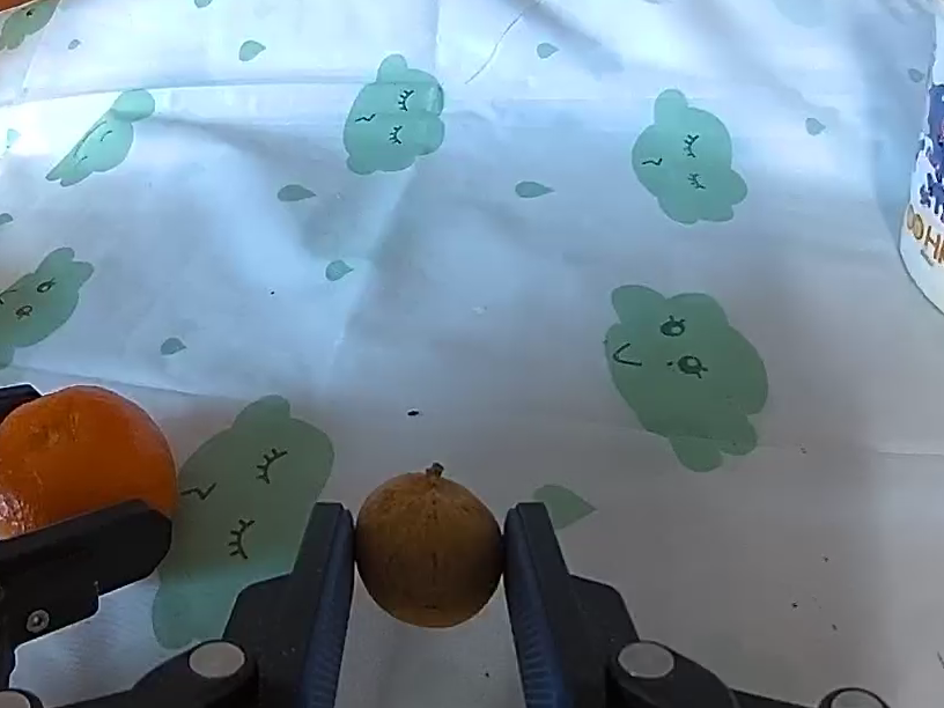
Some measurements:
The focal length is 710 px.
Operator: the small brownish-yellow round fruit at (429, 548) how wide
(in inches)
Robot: 1.0 inches.
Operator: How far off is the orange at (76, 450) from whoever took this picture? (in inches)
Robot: 5.4 inches.
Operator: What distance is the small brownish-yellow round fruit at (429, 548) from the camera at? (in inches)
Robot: 4.2 inches.
